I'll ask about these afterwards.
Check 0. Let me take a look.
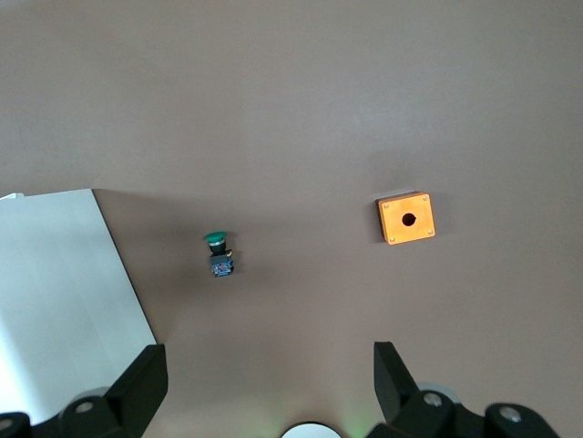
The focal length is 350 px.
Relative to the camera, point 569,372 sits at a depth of 66.9 centimetres.
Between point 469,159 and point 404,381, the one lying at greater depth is point 469,159.
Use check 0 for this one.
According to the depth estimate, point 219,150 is 63.2 centimetres from the camera.
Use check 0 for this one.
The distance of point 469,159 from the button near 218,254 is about 47.6 centimetres.
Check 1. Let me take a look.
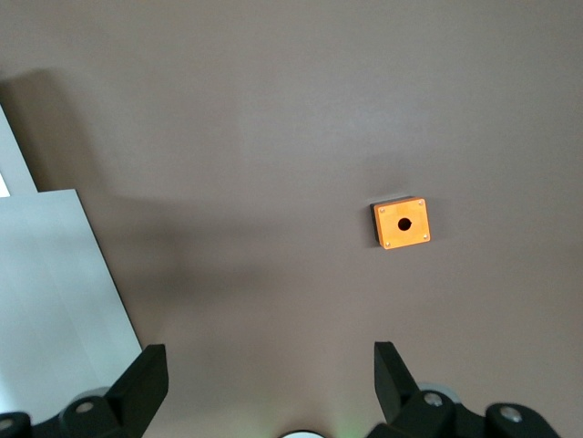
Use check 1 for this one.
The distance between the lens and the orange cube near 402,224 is 58.1 centimetres.
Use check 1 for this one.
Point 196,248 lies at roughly 64.3 centimetres from the camera.
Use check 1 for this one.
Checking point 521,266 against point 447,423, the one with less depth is point 447,423.
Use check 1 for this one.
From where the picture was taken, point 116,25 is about 58.0 centimetres away.
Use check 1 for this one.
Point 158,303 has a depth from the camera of 66.0 centimetres.
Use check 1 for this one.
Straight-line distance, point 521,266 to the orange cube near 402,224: 26.2 centimetres.
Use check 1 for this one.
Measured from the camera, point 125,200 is 62.8 centimetres away.
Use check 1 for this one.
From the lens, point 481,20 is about 57.5 centimetres away.
